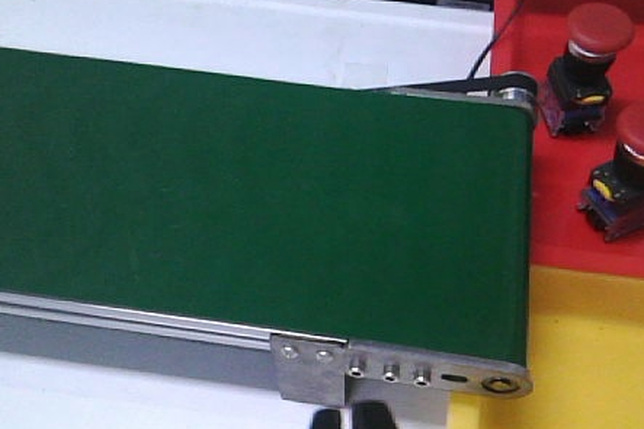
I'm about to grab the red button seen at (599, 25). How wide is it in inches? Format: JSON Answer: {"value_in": 1.3}
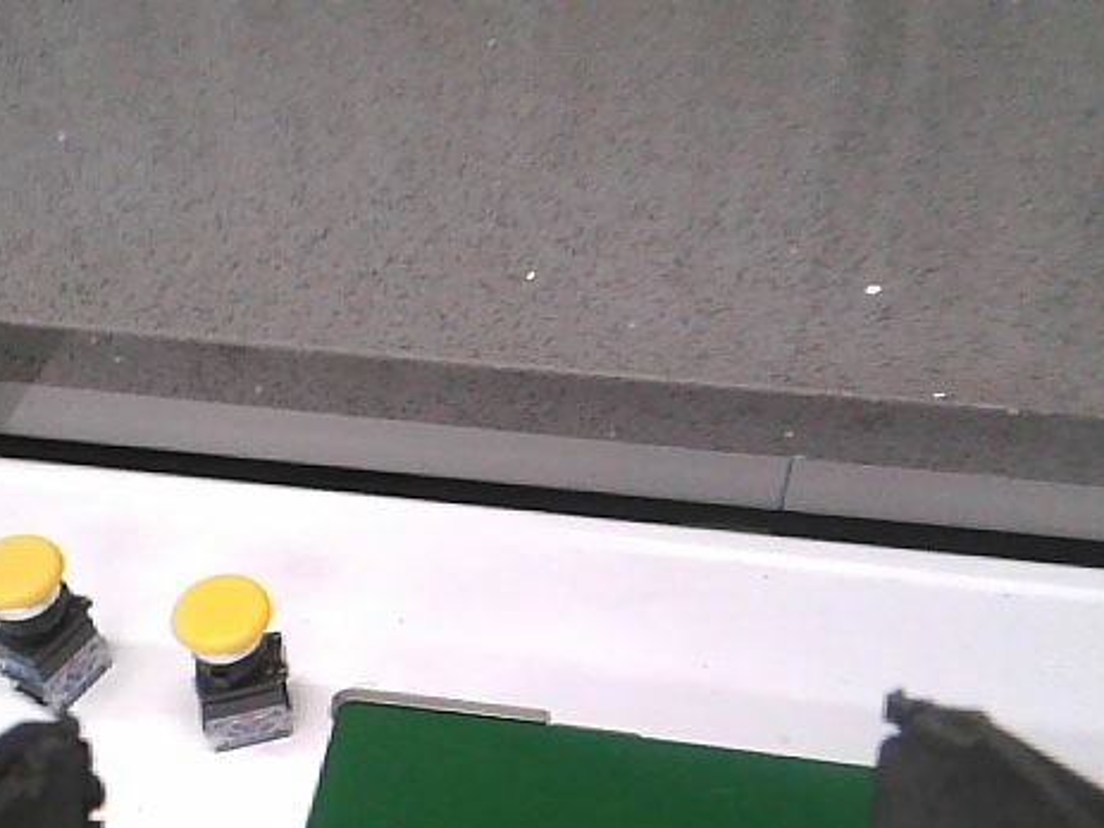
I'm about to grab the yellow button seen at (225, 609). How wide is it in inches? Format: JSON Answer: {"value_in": 1.5}
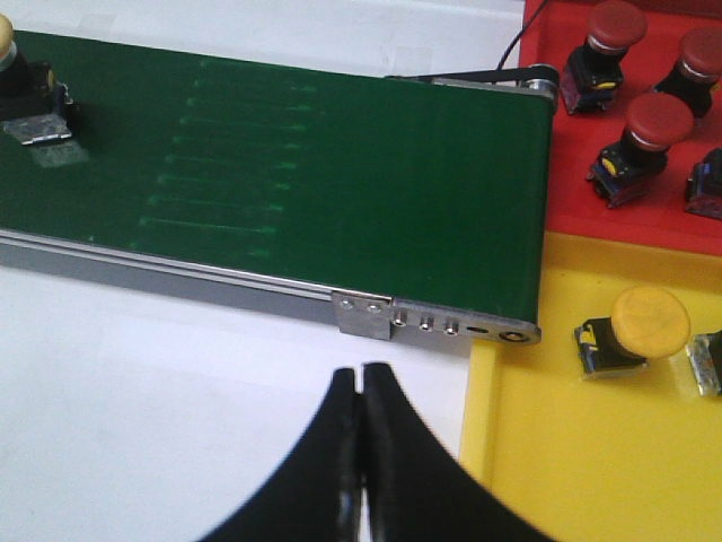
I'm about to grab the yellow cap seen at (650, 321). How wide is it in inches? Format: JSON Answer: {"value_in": 1.5}
